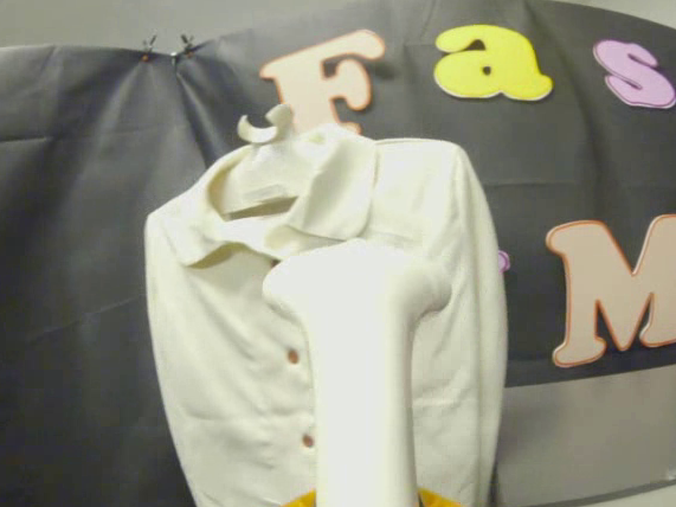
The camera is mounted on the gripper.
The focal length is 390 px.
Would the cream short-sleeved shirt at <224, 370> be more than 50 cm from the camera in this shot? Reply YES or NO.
NO
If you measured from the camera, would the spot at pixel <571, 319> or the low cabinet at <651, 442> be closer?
The low cabinet at <651, 442>
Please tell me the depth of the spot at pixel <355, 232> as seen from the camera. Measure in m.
0.360 m
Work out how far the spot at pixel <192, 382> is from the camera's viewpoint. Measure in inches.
15.8 in
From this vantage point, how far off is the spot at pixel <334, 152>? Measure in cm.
37.2 cm
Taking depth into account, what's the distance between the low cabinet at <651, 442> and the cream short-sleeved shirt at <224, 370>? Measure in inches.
20.0 in
